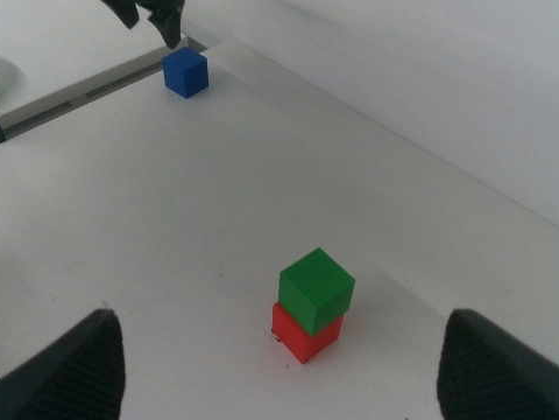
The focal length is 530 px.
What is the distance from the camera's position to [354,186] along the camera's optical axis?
2.308ft

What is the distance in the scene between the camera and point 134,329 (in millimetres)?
551

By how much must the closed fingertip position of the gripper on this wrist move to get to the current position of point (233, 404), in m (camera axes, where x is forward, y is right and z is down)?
(0.386, -0.045, 0.154)

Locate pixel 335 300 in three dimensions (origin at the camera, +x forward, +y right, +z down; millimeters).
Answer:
(472, 50, 80)

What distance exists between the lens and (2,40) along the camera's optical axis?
2.897 feet

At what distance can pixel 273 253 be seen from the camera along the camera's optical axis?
0.623m

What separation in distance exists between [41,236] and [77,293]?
100 millimetres

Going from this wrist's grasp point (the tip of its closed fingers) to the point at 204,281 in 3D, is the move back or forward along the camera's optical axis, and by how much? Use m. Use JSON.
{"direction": "forward", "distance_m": 0.474}

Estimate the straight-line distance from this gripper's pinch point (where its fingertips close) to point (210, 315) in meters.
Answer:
0.460

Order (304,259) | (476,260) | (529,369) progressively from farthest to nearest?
(476,260) → (304,259) → (529,369)

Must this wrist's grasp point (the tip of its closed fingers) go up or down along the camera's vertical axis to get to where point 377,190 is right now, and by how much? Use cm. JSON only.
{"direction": "up", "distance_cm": 5.7}

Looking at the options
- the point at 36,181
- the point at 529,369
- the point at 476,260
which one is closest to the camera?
the point at 529,369

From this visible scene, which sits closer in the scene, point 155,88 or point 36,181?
point 36,181

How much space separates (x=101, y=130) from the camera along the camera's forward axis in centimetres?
75.1

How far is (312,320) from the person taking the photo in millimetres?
475

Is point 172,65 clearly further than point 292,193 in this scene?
Yes

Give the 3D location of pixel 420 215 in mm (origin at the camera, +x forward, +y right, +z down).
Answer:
(677, 179, 7)

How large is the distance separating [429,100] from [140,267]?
43.4 cm

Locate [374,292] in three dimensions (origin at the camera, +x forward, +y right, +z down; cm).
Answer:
(59.8, 10.6, 9.2)

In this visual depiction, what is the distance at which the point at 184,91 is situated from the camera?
803 mm

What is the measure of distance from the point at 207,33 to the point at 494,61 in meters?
0.566

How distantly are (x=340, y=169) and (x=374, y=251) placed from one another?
13.8 centimetres

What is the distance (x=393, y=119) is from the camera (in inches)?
30.73

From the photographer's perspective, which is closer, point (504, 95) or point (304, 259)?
point (304, 259)

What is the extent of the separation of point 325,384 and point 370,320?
0.296ft

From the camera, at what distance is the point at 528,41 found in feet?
1.918

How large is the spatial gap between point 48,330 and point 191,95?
1.375ft
